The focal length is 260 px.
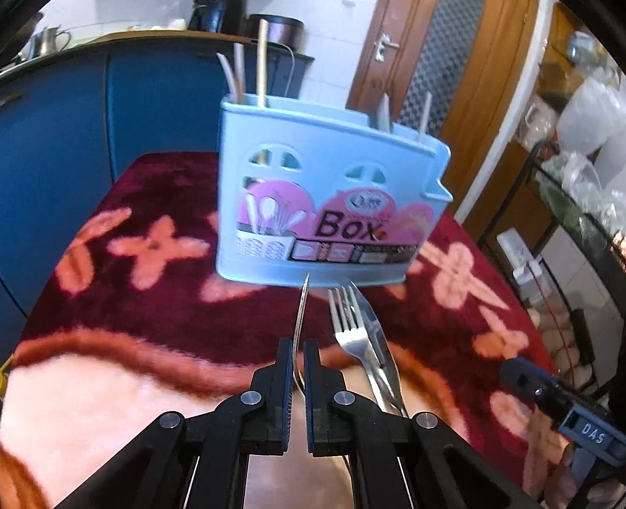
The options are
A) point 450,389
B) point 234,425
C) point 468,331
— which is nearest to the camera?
point 234,425

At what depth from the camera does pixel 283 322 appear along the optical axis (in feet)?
0.620

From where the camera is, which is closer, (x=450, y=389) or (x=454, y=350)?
(x=450, y=389)

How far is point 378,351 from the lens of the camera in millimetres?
176

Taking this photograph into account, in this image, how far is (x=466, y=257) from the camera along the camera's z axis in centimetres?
34.8

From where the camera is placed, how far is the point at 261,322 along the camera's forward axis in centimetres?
18.4

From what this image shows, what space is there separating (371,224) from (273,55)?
3.732 feet

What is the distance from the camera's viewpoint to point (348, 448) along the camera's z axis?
0.201 feet

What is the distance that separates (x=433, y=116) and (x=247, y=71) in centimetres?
101.0

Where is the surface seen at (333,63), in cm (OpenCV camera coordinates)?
(13.0, -111.2, 122.7)

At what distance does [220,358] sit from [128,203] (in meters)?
0.236

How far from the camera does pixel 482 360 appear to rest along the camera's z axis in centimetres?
19.7

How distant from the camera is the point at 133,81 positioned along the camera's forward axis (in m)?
0.414

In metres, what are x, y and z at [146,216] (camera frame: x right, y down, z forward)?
(-0.183, -0.046, 0.247)

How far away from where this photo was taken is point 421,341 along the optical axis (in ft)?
0.663

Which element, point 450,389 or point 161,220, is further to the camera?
point 161,220

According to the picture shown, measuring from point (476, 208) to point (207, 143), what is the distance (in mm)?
1393

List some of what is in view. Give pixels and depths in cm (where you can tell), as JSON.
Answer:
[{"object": "wooden door", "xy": [434, 71], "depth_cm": 106.7}, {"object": "metal fork", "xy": [302, 310]}, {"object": "knife", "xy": [374, 327], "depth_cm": 18.8}, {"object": "light blue utensil box", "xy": [327, 208], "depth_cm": 17.7}]
